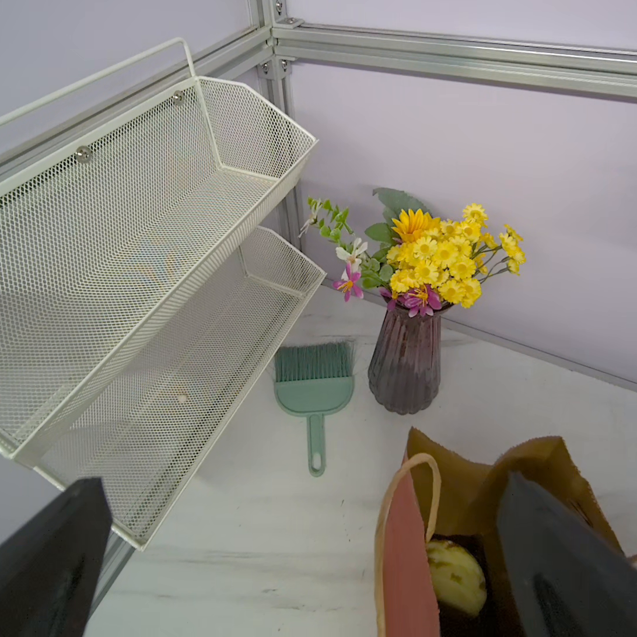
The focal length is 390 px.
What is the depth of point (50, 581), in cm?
7.5
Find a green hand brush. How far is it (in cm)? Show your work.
Position in the image: (314, 382)
Edges: (312, 345), (318, 476)
Apparent span = √((318 − 312)² + (476 − 345)²) = 131 px
True span ≈ 18.7 cm
Distance = focal length × true span / apparent span = 390 × 18.7 / 131 = 55.7 cm
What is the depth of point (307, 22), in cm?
50.6
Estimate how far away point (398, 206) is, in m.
0.486
